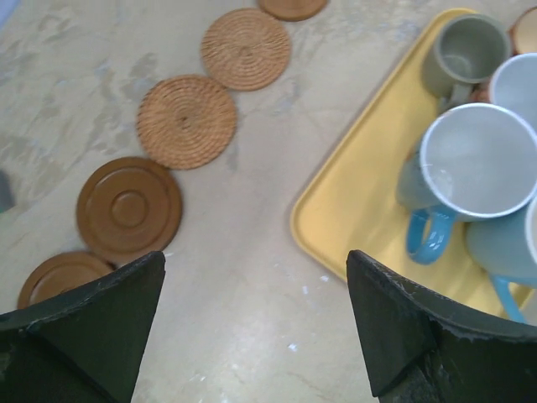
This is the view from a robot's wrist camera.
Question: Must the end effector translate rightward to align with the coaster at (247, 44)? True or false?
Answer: false

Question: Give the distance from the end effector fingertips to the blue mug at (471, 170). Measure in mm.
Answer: 224

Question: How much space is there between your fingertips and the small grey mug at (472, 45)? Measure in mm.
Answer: 318

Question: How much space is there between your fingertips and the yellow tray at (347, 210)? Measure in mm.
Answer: 194

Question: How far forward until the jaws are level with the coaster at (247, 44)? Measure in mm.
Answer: 289

